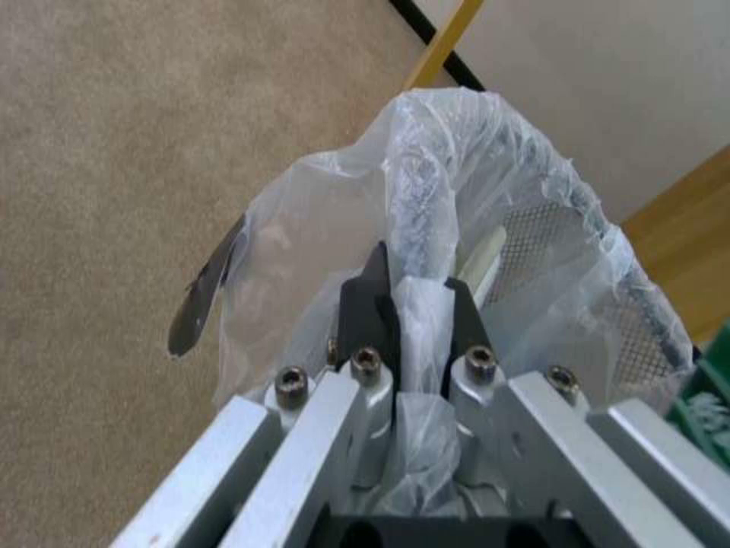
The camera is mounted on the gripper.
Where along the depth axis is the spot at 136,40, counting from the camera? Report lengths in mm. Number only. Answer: 543
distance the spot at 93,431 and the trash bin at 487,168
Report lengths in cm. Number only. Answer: 38.7
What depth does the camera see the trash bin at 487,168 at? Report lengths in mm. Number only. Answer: 167
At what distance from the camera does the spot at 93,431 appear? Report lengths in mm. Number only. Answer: 344
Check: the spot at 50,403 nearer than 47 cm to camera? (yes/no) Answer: Yes.
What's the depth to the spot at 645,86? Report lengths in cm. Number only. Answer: 102.7
